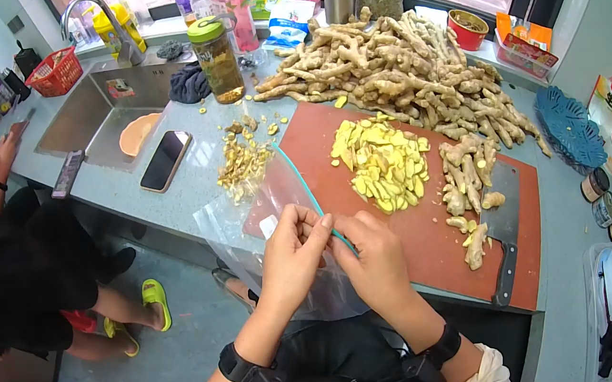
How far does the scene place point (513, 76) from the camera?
0.608m

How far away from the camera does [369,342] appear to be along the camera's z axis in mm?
473

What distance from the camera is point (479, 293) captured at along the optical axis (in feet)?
1.263

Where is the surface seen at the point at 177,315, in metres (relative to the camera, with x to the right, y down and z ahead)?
(-0.580, 0.564, 1.148)

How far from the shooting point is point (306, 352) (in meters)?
0.502

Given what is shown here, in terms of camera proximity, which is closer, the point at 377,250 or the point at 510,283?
the point at 377,250

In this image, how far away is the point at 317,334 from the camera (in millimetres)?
503

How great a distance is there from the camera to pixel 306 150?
0.532m

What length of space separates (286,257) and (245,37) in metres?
0.625

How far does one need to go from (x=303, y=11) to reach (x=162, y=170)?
55.6cm

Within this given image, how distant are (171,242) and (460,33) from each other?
139.3cm

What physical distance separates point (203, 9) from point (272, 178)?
531 mm

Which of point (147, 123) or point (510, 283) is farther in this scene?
point (147, 123)

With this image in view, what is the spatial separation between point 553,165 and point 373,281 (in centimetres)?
55.9

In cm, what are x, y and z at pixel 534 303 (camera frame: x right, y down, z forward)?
(39.6, 18.3, 35.8)

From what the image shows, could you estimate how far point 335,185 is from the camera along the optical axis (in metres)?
0.496

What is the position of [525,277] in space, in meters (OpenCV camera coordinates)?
(0.379, 0.138, 0.377)

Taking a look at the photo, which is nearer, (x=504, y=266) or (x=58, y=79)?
(x=504, y=266)

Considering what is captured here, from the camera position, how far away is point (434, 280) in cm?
40.4

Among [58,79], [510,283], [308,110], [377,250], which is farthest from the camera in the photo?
[58,79]

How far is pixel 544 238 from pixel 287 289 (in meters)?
0.492

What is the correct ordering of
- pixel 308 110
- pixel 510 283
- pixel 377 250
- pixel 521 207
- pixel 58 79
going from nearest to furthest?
pixel 377 250
pixel 510 283
pixel 521 207
pixel 308 110
pixel 58 79

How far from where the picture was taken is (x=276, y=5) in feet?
2.308
